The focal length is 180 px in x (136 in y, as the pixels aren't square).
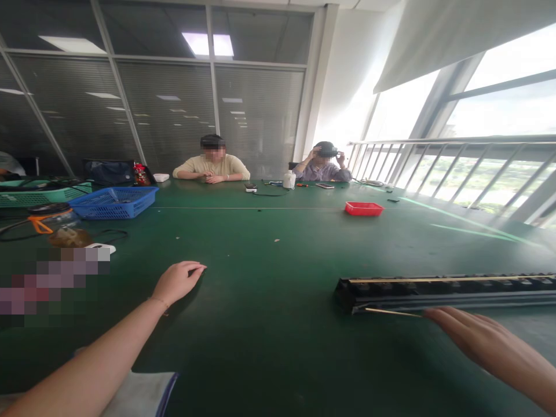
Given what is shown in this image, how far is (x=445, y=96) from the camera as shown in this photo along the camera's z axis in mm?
1561

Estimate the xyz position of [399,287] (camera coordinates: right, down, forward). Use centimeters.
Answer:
(22.9, 19.9, 36.5)

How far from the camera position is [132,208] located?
68.9 centimetres

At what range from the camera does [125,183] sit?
3.982ft

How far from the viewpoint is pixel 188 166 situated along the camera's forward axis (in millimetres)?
1541

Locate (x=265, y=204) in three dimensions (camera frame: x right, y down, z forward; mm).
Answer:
(-70, -30, 988)

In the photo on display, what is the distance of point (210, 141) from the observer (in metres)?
1.45

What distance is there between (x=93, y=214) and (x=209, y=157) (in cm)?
108.3

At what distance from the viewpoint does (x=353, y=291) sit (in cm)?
34.3

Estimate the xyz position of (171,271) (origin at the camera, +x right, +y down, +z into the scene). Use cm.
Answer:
(-22.5, 17.6, 36.0)

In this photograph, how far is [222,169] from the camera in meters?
1.64

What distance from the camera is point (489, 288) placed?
0.40m

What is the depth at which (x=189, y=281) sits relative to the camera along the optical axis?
35.4cm

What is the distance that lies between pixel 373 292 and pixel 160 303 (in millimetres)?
386
